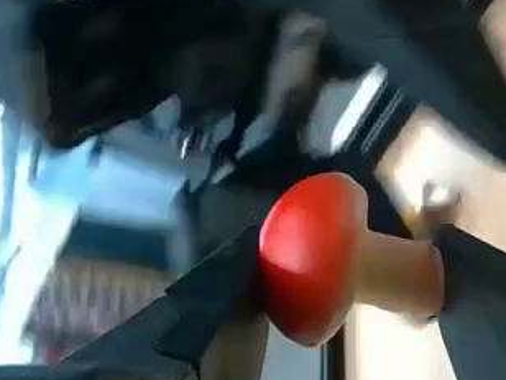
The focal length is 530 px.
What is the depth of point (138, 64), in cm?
15.8
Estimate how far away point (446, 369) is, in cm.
37.3
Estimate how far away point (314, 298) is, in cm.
8.6
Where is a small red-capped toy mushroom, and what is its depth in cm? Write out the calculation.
Pixel: (332, 264)
Edge pixels: (326, 173), (357, 300)
Size in pixels = sqrt((357 - 326)^2 + (300 - 173)^2) = 131 px
Physical size: about 2.3 cm
Distance from the camera = focal length * physical size / size in pixels = 530 * 2.3 / 131 = 9.3 cm
